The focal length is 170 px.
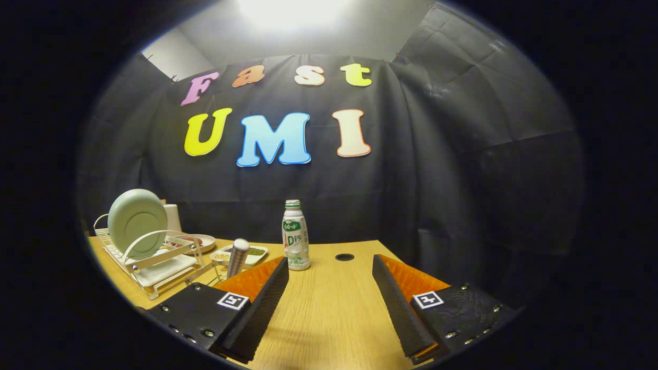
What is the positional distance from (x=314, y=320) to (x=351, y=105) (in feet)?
3.146

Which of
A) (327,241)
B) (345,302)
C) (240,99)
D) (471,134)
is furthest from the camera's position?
(240,99)

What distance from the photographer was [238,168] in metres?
0.723

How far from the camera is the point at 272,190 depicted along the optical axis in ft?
2.372

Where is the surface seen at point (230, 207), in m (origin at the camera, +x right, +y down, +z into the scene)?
(-0.441, 0.110, 0.687)

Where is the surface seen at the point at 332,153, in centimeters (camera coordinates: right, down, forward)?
(1.4, -16.3, 77.5)

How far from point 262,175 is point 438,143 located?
750 millimetres

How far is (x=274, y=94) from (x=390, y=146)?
0.694 metres

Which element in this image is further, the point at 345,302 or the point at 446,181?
the point at 446,181

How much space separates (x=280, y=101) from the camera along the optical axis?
799 millimetres

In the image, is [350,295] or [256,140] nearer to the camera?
[350,295]

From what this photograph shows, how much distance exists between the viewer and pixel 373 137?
2.581 ft

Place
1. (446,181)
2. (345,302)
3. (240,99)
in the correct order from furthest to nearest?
(240,99)
(446,181)
(345,302)

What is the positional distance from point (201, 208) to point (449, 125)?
1126 millimetres

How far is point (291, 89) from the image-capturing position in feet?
2.677

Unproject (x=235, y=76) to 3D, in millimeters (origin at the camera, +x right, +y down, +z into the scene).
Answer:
(-631, -835, 807)

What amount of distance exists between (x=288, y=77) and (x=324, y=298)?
1152 mm

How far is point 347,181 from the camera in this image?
0.748 metres

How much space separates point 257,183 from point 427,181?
0.719 meters

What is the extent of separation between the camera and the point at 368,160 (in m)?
0.764

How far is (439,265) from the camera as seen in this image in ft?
1.569

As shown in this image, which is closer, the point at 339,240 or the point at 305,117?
the point at 339,240

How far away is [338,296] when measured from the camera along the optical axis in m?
0.224
